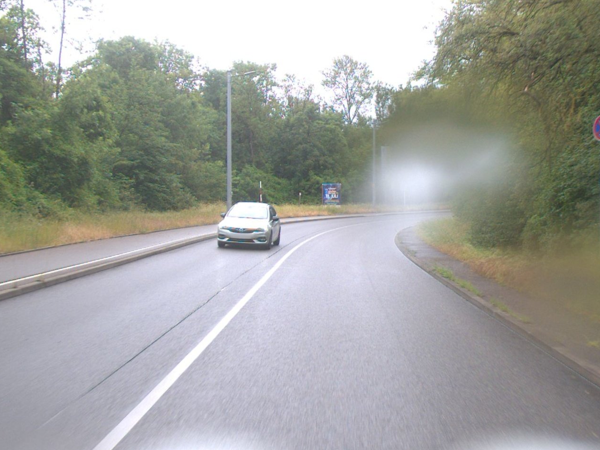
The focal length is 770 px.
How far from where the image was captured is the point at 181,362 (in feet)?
25.2

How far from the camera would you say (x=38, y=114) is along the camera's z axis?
29.8 m

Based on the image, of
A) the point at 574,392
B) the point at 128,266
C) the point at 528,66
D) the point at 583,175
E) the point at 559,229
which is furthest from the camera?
the point at 559,229

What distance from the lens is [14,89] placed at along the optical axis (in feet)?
111

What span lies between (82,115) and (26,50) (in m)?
14.8

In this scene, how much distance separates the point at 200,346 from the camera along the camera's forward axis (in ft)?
28.2

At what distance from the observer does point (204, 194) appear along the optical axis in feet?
172

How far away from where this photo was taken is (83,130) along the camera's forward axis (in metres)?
32.4

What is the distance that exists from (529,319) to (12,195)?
19424 millimetres

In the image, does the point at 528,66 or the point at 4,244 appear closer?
the point at 528,66

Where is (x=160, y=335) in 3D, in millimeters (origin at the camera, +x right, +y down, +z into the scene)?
(-1651, 1241, 9271)

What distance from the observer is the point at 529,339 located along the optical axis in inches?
369

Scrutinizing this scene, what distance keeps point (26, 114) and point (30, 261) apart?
44.4 ft

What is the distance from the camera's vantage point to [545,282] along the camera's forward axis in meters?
13.6

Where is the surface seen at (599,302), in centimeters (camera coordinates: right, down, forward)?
(425, 106, 1061)

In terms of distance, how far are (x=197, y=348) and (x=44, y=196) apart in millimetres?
20735

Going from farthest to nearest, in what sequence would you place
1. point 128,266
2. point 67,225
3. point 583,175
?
point 67,225, point 583,175, point 128,266

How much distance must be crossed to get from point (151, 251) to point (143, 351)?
1300cm

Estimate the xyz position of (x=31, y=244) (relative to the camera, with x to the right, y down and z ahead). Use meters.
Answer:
(-7.16, 0.50, 21.12)

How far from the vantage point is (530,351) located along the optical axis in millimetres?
8523

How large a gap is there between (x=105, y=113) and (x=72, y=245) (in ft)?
43.9

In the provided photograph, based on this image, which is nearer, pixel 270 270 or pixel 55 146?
pixel 270 270

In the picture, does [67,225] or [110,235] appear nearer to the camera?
[67,225]
